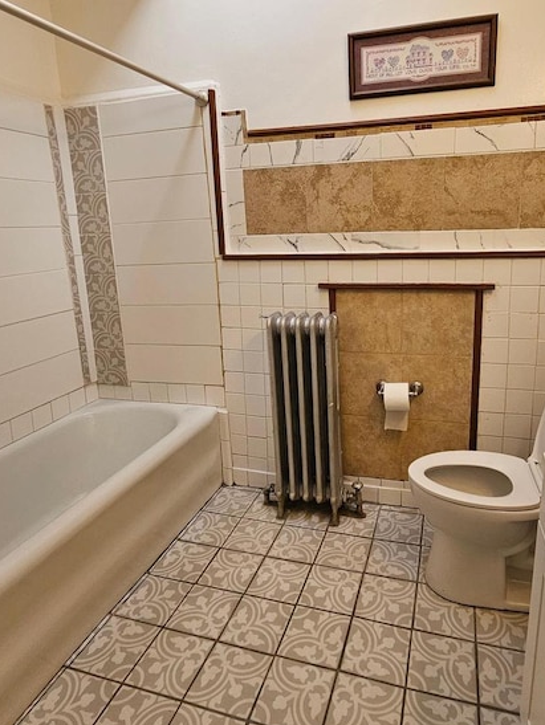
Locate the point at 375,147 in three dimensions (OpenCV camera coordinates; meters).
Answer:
(0.40, -0.83, 1.70)

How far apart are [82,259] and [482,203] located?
1822mm

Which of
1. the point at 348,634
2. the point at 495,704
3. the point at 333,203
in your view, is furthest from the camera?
the point at 333,203

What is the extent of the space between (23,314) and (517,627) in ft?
7.26

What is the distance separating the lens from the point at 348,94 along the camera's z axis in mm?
1694

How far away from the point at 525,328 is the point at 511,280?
0.19 m

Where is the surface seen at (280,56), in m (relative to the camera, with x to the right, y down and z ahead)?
(0.04, -1.20, 1.75)

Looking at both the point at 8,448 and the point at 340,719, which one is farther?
the point at 8,448

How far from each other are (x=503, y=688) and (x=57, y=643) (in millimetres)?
1283

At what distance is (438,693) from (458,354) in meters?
1.11

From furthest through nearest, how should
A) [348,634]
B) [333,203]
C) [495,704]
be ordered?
1. [333,203]
2. [348,634]
3. [495,704]

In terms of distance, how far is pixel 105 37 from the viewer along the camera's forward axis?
200 centimetres

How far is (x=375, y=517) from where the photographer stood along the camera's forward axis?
2035 millimetres

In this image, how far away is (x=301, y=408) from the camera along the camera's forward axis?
6.35ft

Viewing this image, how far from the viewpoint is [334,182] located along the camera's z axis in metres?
1.80

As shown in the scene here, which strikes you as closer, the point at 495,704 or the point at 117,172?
the point at 495,704

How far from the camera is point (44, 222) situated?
218cm

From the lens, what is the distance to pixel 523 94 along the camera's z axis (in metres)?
1.48

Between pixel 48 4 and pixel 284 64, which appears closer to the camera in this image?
pixel 284 64

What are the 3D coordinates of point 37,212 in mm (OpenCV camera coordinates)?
(-1009, -669, 2140)

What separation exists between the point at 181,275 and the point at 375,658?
5.37 feet

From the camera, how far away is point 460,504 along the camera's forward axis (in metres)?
1.41

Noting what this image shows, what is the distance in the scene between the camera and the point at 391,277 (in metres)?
1.81
